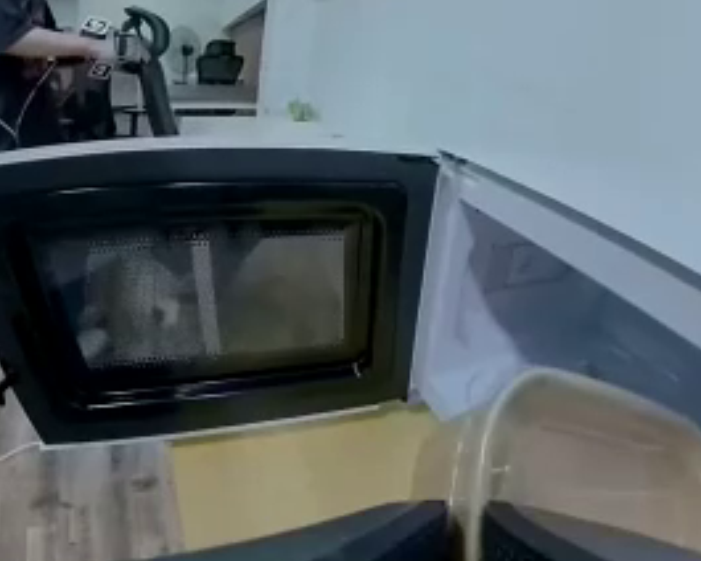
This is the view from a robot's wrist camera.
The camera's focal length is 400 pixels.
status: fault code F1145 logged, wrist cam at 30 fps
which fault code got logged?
The logged fault code is F1145.
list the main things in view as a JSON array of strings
["microwave", "clear plastic container", "gripper fingers", "person's arm", "fan", "black chair", "wood-look floor", "cable"]
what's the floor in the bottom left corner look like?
grey-brown wood planks
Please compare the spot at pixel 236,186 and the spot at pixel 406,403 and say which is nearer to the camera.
spot at pixel 236,186
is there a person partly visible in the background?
Yes, someone's arm and part of their body show at the top left.
